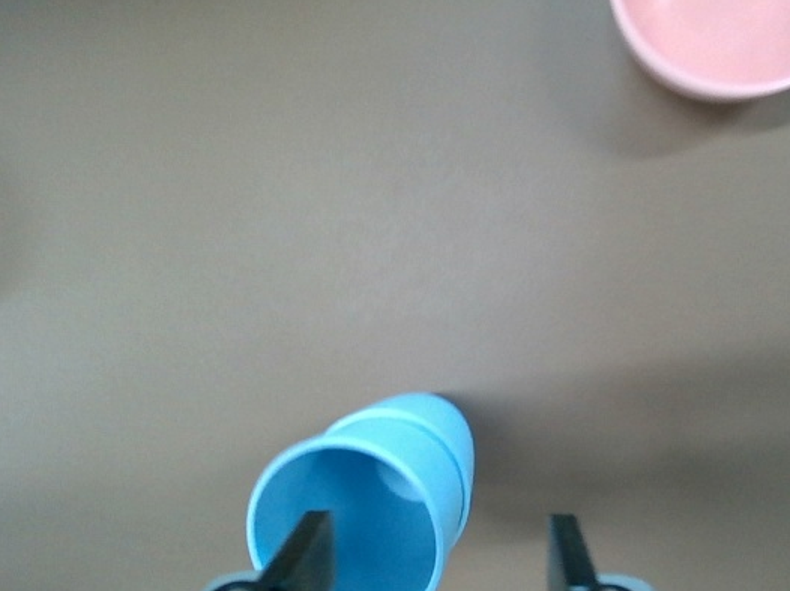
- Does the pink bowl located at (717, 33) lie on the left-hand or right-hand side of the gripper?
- right
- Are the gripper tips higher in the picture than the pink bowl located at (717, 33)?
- no
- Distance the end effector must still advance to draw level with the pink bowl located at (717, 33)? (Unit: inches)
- 7.2 inches
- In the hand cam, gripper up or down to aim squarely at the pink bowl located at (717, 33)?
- up
